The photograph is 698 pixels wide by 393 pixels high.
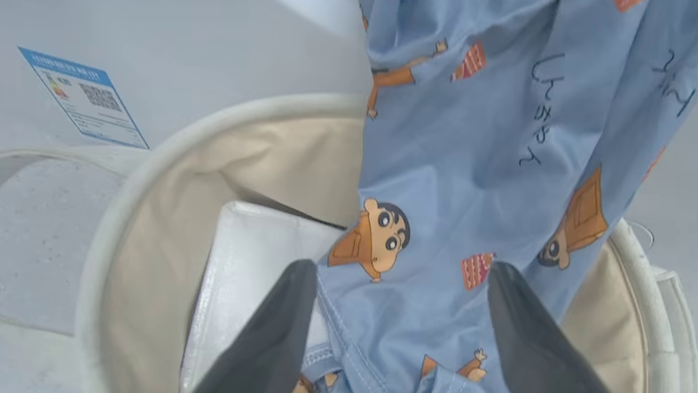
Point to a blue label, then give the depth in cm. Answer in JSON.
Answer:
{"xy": [83, 99], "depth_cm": 40.9}

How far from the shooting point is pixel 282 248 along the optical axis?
336mm

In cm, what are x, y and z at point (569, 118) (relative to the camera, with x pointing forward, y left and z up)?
(19.6, -10.5, 3.7)

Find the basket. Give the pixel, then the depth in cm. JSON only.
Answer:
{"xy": [109, 271], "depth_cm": 23.3}

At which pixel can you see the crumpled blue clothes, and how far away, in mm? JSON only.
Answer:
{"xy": [526, 138], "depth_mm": 213}

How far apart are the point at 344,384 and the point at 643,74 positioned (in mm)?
203

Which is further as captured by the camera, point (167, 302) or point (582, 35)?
point (167, 302)

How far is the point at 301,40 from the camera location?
0.273 metres

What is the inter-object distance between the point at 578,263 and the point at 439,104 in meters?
0.108

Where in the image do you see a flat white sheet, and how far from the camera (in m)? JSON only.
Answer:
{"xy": [242, 262], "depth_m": 0.326}

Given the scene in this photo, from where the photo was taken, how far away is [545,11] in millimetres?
185

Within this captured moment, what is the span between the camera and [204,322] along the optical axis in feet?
0.997

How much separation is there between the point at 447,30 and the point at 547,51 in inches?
1.86

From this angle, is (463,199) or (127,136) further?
(127,136)

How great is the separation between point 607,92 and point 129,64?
32.0 centimetres

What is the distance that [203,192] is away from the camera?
308mm

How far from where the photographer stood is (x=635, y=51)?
17.4 cm

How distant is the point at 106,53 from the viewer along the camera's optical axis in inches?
13.35

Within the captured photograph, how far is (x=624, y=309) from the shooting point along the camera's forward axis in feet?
0.778

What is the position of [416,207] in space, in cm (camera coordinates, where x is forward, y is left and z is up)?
(25.7, -4.0, -0.7)

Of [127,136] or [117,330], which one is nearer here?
[117,330]
